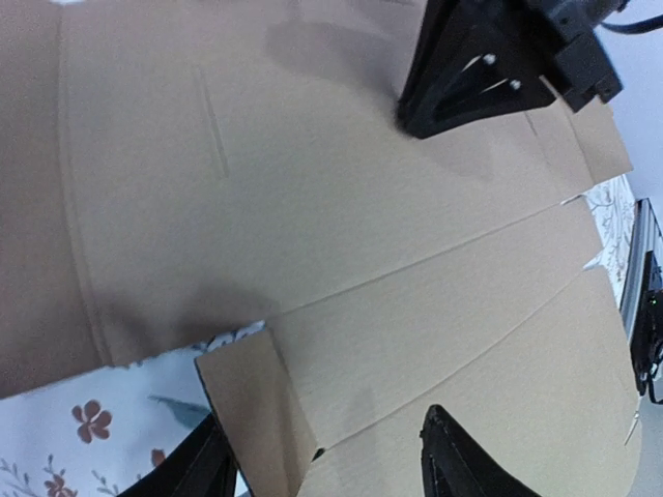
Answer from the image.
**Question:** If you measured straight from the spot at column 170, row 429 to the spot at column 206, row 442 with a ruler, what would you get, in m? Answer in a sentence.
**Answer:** The actual distance between the spot at column 170, row 429 and the spot at column 206, row 442 is close to 0.055 m.

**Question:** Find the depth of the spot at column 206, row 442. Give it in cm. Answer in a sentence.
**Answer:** The z-distance from the camera to the spot at column 206, row 442 is 7.1 cm.

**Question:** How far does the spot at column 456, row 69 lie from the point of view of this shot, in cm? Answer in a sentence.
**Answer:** The spot at column 456, row 69 is at a depth of 13.7 cm.

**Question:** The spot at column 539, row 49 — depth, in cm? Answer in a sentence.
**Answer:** The distance between the lens and the spot at column 539, row 49 is 11.4 cm.

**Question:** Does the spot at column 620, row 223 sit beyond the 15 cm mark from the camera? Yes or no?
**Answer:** yes

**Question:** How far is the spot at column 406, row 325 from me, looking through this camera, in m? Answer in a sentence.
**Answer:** The depth of the spot at column 406, row 325 is 0.161 m.

